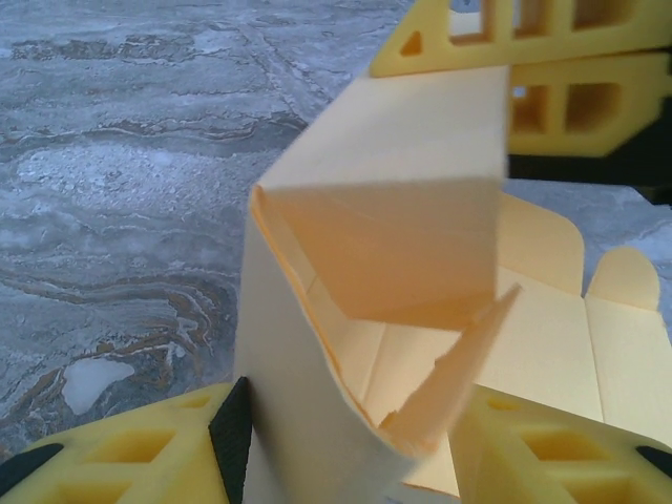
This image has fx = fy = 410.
[request] Next: the spot at pixel [344, 179] or the spot at pixel [162, 89], which is closer to the camera?
[reply] the spot at pixel [344, 179]
[request] For this photo, is the spot at pixel [188, 57] or the spot at pixel [74, 298] closer to the camera?
[reply] the spot at pixel [74, 298]
[request] Between the spot at pixel [102, 379] and the spot at pixel [211, 146], what's closest to the camera?
[reply] the spot at pixel [102, 379]
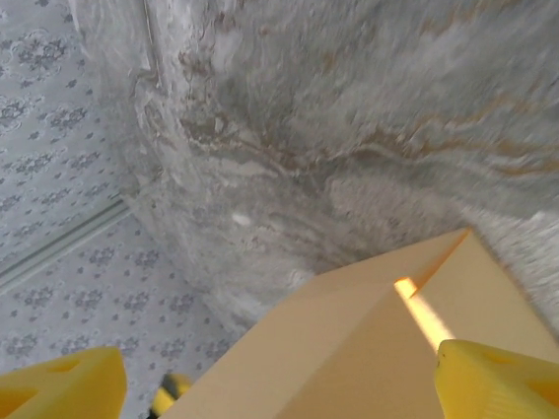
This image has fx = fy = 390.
[request] Next: the spot at pixel [31, 144] or the spot at pixel [179, 329], which is closer to the camera?
[reply] the spot at pixel [31, 144]
[request] For this photo, is the spot at pixel [316, 268] or the spot at pixel [92, 27] closer to the camera?
[reply] the spot at pixel [316, 268]
[request] Between the spot at pixel [374, 234] and the spot at pixel [2, 121], what's closest to the camera?
[reply] the spot at pixel [374, 234]
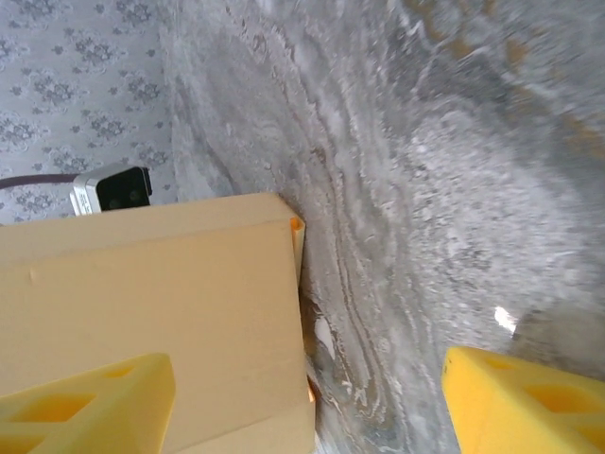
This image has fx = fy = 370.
[request] Next: the spot at pixel [466, 387] or the spot at pixel [52, 100], which is closer to the camera?
[reply] the spot at pixel [466, 387]
[request] For this photo, is the spot at pixel [67, 175] or the spot at pixel [579, 194] closer to the camera?
[reply] the spot at pixel [579, 194]
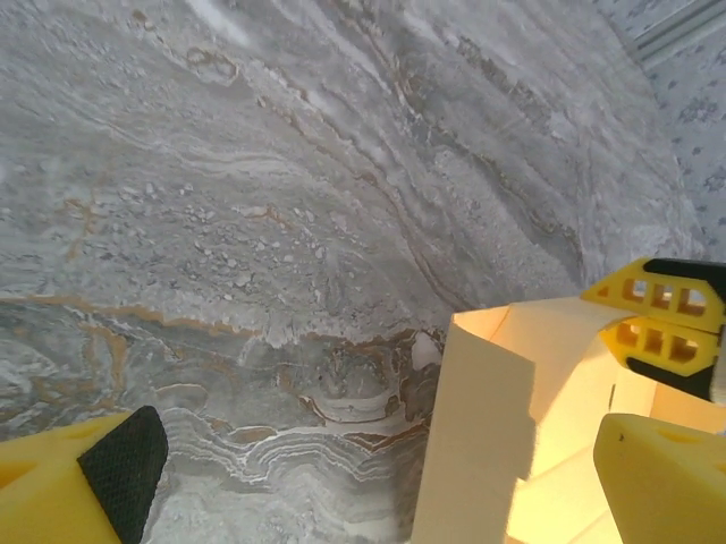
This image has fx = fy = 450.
[request] Next: the spot at pixel [55, 325] or the spot at pixel [549, 392], which is closer to the camera?
[reply] the spot at pixel [55, 325]
[request] For this photo, is the spot at pixel [25, 397] or the spot at pixel [346, 477] closer to the camera?
[reply] the spot at pixel [25, 397]
